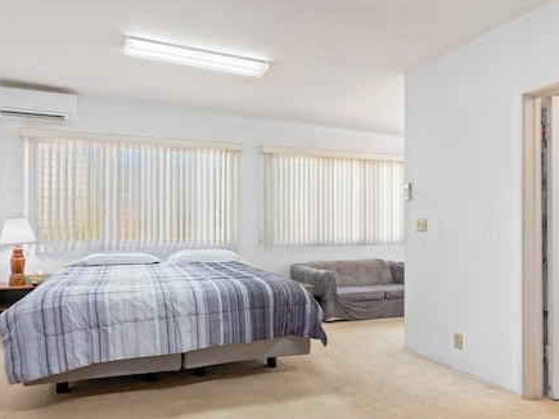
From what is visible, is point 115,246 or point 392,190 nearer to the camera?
point 115,246

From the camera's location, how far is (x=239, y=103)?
176 inches

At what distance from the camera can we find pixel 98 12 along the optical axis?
244 centimetres

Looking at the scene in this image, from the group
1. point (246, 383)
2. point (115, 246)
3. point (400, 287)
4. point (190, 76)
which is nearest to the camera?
point (246, 383)

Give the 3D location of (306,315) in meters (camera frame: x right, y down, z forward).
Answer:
(0.19, 0.80, 2.96)

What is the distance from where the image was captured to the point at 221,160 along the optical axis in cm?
486

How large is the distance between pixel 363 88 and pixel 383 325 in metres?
2.63

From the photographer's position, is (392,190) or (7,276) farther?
(392,190)

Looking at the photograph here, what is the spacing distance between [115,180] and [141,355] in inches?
97.3

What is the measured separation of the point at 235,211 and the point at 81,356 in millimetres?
2867

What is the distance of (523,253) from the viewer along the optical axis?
2.78 metres

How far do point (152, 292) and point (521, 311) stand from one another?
2458 mm

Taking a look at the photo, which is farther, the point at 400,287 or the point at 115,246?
the point at 400,287

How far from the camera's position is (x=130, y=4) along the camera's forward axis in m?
2.37

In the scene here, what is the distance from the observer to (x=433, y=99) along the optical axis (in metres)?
3.49

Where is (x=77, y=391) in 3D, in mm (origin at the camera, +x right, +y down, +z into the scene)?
(-1375, 1239, 2469)

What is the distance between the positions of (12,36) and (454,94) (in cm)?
344

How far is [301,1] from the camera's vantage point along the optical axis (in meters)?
2.47

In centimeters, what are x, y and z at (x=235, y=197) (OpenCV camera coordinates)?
(-58, -15, 490)

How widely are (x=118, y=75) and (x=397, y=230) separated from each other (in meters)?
4.42

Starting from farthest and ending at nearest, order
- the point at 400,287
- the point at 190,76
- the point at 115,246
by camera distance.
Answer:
the point at 400,287 → the point at 115,246 → the point at 190,76

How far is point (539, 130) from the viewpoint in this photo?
2.83 metres

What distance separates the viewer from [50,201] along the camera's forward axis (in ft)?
13.1
